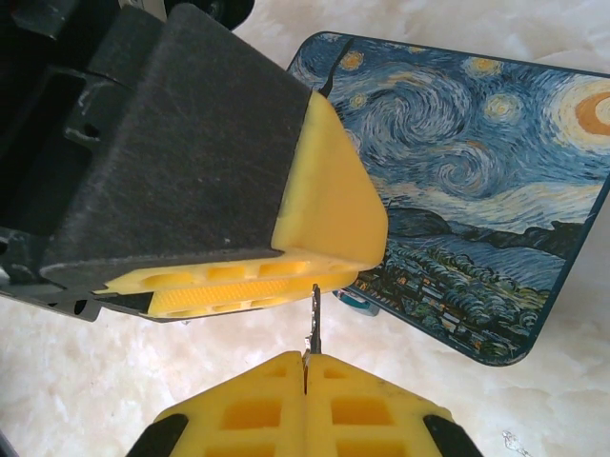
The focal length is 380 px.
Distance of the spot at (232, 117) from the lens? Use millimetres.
70mm
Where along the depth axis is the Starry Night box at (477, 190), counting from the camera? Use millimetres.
160mm
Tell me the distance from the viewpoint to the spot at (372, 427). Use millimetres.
60mm
